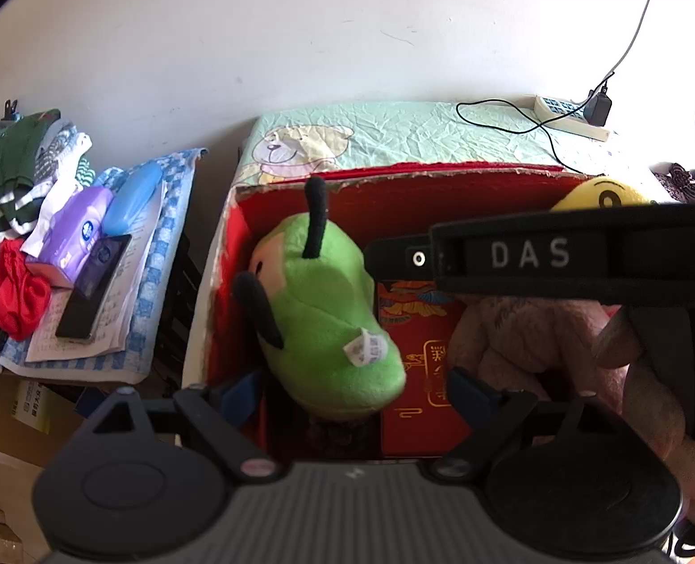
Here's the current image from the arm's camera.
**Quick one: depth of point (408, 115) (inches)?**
19.9

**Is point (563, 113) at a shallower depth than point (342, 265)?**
no

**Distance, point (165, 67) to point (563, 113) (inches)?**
29.2

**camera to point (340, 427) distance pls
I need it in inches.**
7.3

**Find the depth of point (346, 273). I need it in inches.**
6.3

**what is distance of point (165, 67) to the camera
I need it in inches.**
17.2

